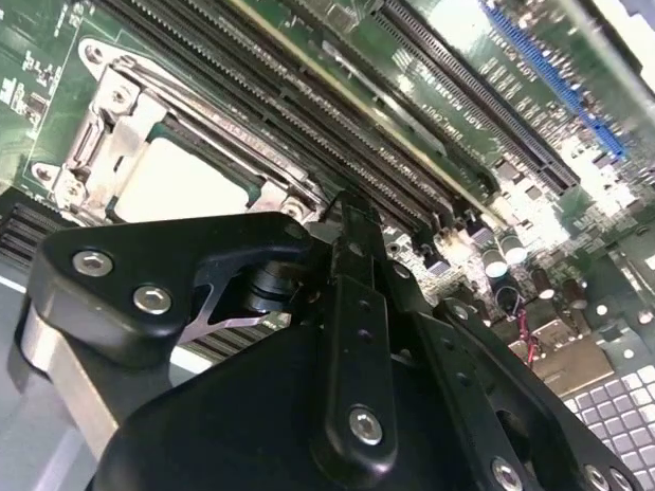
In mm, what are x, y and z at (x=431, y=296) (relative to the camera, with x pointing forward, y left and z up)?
(191, -47, -23)

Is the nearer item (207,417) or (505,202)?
(207,417)

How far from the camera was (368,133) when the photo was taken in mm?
142

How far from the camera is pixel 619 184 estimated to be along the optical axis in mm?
151

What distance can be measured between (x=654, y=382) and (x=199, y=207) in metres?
0.177

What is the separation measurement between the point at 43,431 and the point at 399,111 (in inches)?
7.27

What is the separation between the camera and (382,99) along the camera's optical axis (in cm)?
13.5

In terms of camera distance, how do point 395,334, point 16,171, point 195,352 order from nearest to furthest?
1. point 395,334
2. point 16,171
3. point 195,352

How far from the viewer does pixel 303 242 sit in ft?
0.377

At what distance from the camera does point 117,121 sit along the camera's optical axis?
138 mm

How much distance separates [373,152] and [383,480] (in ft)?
0.352

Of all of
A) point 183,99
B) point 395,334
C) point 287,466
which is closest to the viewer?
point 287,466

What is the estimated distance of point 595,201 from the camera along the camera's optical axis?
15.6 centimetres

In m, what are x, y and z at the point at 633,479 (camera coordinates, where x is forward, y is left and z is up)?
(0.085, -0.061, -0.047)

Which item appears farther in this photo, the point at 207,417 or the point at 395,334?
the point at 395,334

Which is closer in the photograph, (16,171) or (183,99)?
(183,99)

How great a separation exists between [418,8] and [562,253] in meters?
0.113

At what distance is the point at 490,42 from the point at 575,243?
0.298 feet

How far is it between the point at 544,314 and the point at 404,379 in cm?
11.8

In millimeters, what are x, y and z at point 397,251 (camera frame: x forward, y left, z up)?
(176, -29, -2)

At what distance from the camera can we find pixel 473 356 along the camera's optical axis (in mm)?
109

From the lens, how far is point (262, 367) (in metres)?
0.075

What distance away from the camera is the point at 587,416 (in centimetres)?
16.2
